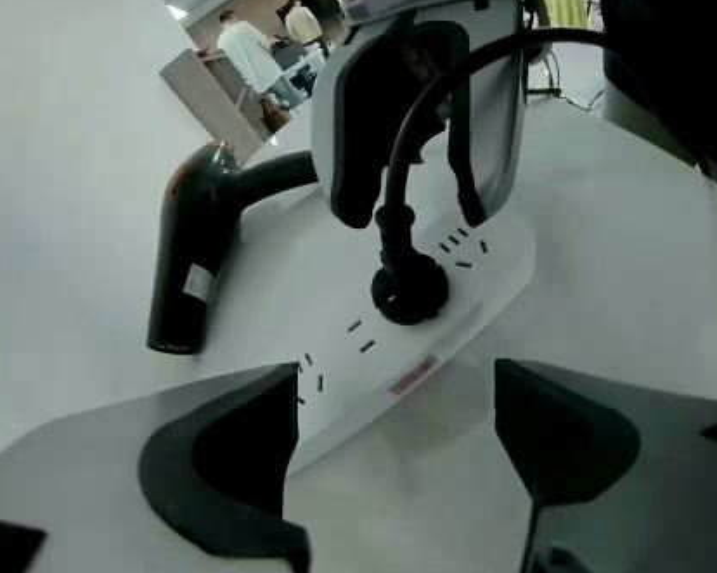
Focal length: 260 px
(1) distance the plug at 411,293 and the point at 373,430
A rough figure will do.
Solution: 8 cm
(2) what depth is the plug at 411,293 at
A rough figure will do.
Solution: 11 cm
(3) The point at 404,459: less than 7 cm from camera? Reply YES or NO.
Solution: NO
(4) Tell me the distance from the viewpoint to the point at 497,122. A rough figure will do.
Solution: 6 cm
